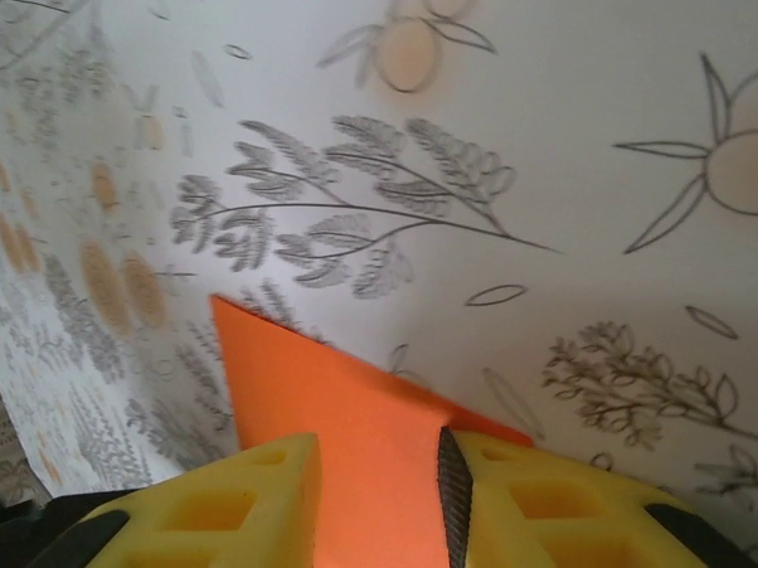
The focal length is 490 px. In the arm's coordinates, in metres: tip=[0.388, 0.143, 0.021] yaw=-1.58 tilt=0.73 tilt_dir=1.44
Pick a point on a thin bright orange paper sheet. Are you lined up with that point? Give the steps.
Thin bright orange paper sheet: at (378, 423)
Where the gripper would land if it went straight down: (411, 430)
Gap right in the image ≈ -0.009 m
Gap up in the image ≈ -0.003 m
Image right, in the arm's axes = (cos(yaw), sin(yaw)) = (cos(-1.58), sin(-1.58)) = (-0.009, -1.000)
Image up, in the arm's axes = (-sin(yaw), cos(yaw)) = (1.000, -0.009)
Move = gap right × image right + gap up × image up = -0.009 × (-0.009, -1.000) + (-0.003) × (1.000, -0.009) = (-0.003, 0.009) m
Target = tip + move = (0.388, 0.143) + (-0.003, 0.009) = (0.385, 0.152) m
Distance to move = √((-0.003)² + 0.009²) = 0.009 m
Lined up (within 0.02 m)? 0.009 < 0.02, so yes
